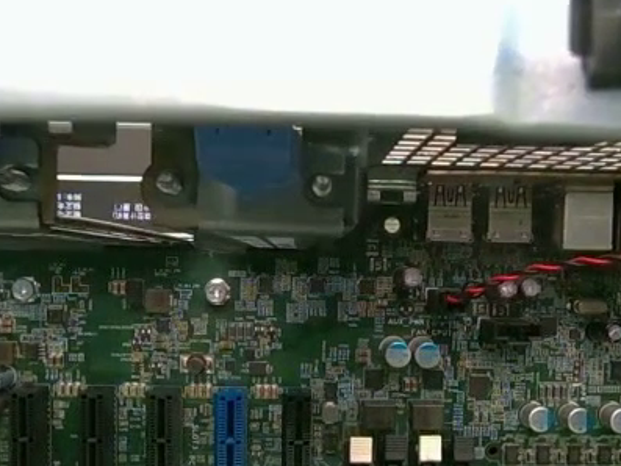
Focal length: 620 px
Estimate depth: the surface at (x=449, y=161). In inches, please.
Roughly 6.0 in.
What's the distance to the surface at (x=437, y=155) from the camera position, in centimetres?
Roughly 14.6 cm.
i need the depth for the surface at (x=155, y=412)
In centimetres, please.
Roughly 18.1 cm.
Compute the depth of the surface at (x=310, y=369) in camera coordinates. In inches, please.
Roughly 7.5 in.
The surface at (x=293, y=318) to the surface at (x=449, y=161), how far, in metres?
Roughly 0.071 m.
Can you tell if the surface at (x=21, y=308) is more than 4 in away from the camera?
Yes.
